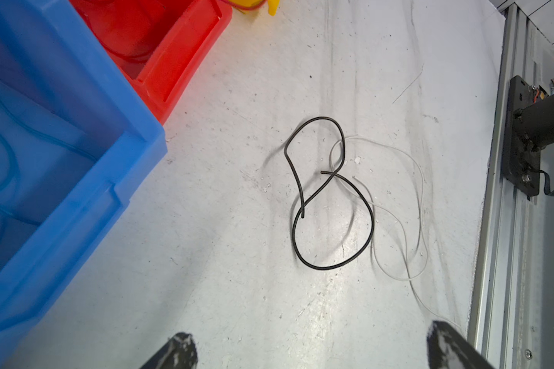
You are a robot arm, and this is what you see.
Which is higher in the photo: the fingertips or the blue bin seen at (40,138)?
the blue bin seen at (40,138)

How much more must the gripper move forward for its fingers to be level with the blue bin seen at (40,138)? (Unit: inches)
3.9 in

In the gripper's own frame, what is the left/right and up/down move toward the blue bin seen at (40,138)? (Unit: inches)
6.4 in left / 1.7 in up

